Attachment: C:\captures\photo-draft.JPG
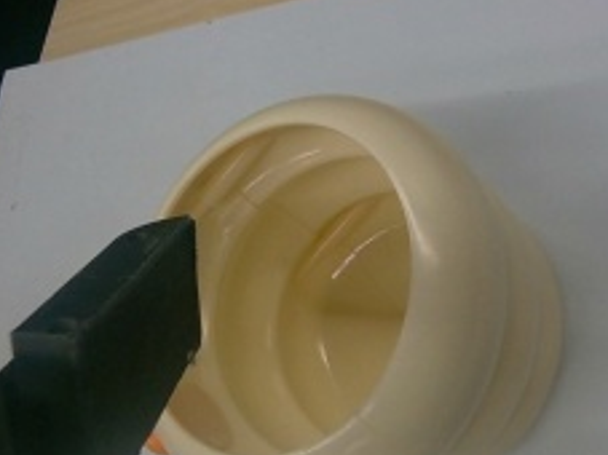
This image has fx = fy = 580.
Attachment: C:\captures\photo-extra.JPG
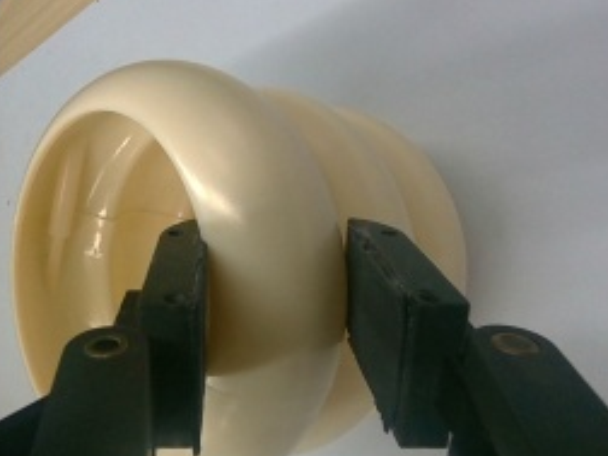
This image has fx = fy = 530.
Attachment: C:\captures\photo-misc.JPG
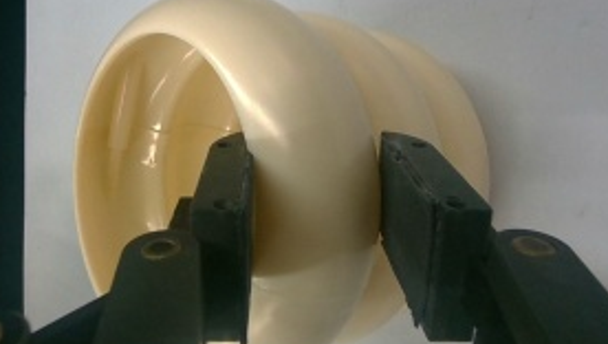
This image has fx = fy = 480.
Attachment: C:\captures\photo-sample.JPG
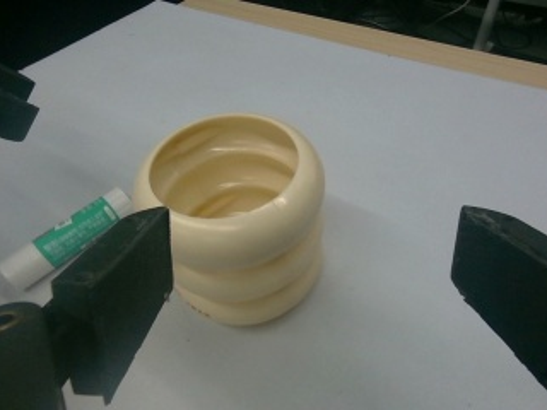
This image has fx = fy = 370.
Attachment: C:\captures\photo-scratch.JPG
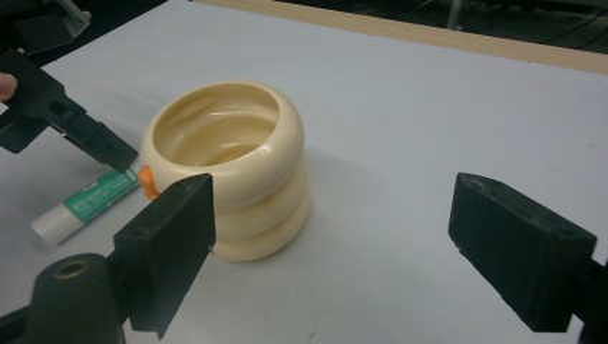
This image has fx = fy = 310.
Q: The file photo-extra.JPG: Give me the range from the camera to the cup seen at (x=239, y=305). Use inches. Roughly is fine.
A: The cup seen at (x=239, y=305) is at a depth of 4 in.
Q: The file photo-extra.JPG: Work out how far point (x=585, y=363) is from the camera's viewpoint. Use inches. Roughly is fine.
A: The camera is separated from point (x=585, y=363) by 6 in.
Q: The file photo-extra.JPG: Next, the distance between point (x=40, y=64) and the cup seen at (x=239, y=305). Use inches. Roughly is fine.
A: Point (x=40, y=64) and the cup seen at (x=239, y=305) are 14 in apart.
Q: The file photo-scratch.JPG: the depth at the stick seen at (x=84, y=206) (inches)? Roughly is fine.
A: The stick seen at (x=84, y=206) sits 10 in from the camera.
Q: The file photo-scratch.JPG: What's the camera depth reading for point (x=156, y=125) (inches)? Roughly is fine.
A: Relative to the camera, point (x=156, y=125) sits at a depth of 8 in.
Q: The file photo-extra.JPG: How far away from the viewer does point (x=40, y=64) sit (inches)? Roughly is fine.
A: The camera sees point (x=40, y=64) at a depth of 14 in.
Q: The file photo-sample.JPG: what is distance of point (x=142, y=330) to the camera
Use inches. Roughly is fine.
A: From the look of it, point (x=142, y=330) is 3 in from the camera.
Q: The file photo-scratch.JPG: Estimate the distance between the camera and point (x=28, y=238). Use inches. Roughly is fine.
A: Point (x=28, y=238) lies at roughly 10 in from the camera.
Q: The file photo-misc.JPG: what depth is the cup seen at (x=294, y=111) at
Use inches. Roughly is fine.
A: The depth of the cup seen at (x=294, y=111) is 3 in.
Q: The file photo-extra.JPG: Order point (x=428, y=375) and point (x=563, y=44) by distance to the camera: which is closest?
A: From the camera's viewpoint, the closer of point (x=428, y=375) and point (x=563, y=44) is point (x=428, y=375).
